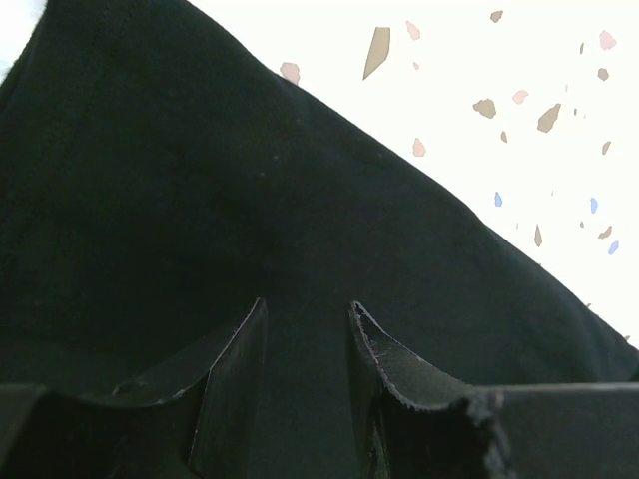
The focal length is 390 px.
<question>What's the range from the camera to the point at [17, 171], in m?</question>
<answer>0.12m</answer>
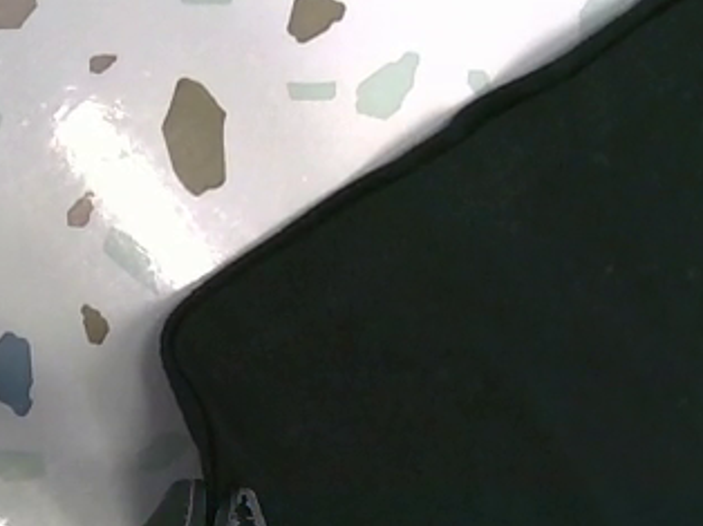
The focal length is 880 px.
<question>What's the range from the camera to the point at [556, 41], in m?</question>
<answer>0.20m</answer>
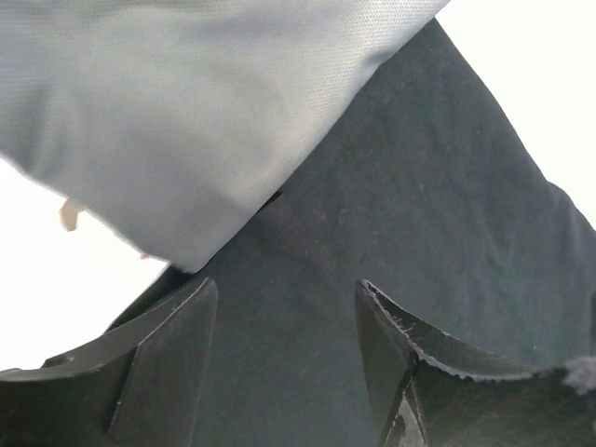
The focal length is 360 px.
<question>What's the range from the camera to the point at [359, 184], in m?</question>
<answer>0.21m</answer>
